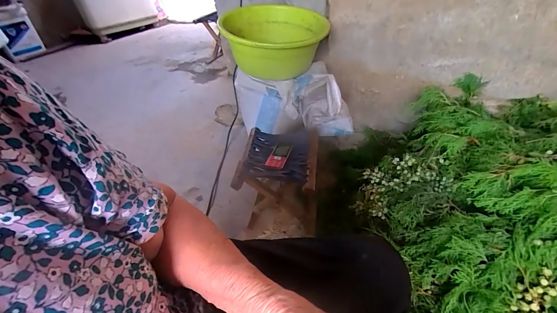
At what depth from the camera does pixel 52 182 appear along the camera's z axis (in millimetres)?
169

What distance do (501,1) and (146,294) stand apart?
42.09 inches

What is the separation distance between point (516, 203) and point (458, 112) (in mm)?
318

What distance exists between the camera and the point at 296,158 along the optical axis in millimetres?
789

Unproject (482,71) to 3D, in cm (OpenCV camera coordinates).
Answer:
(68.0, -28.3, 87.1)

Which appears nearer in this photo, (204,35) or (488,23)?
(488,23)

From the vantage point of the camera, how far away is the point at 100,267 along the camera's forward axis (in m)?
0.20

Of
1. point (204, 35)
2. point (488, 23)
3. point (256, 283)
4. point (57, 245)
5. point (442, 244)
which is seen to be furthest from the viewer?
point (204, 35)

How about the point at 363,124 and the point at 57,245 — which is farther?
the point at 363,124

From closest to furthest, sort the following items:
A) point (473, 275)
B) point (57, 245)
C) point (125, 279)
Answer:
point (57, 245) < point (125, 279) < point (473, 275)

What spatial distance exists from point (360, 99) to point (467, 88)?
402 mm

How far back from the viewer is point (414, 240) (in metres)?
0.64

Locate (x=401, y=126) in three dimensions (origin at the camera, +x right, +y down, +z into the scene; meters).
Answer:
(0.515, -0.128, 1.095)

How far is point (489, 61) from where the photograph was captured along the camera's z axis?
85.0 cm

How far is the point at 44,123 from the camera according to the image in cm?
17.0

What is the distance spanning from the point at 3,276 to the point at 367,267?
0.32 meters

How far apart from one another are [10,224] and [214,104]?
1.41 meters

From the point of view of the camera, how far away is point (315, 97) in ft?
3.17

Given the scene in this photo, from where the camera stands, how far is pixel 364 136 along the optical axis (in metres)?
1.19

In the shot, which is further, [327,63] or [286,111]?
[327,63]

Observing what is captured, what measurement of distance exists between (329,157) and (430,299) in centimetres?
63.5

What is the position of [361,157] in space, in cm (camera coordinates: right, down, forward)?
(33.0, 0.4, 104.1)

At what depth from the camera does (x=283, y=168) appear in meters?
0.76
